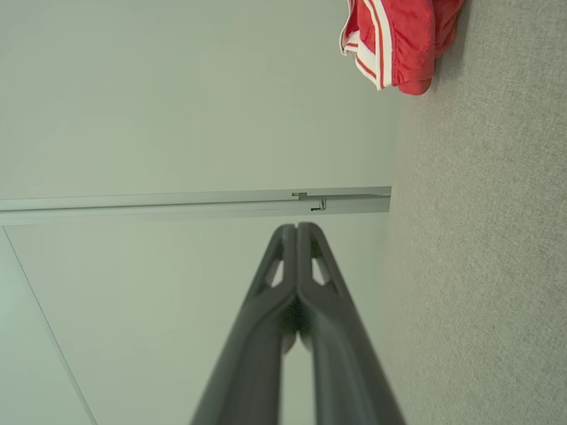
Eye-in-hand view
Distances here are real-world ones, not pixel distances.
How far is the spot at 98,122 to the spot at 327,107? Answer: 455mm.
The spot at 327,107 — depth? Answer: 767mm.
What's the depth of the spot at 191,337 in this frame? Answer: 1070mm.
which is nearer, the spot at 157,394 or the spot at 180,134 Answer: The spot at 180,134.
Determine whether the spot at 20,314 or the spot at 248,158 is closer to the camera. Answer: The spot at 248,158.
